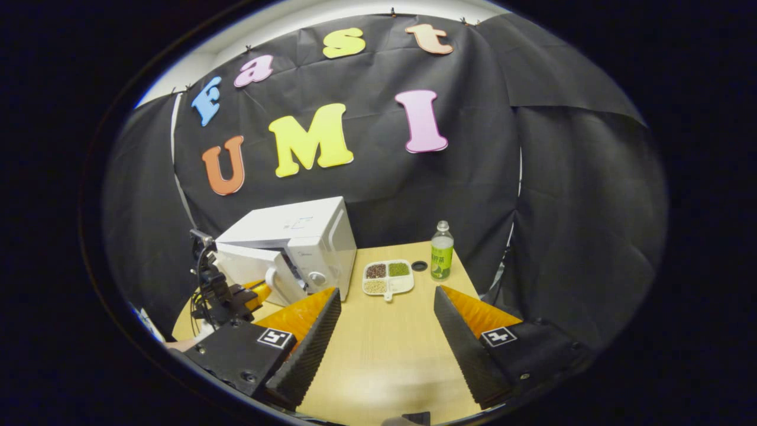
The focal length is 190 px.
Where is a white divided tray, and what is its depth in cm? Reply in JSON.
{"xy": [398, 284], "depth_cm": 53.8}
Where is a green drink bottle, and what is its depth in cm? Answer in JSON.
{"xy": [442, 241], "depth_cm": 47.7}
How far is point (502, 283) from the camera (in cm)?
102.6
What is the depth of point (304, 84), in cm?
57.1
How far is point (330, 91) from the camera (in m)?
0.601
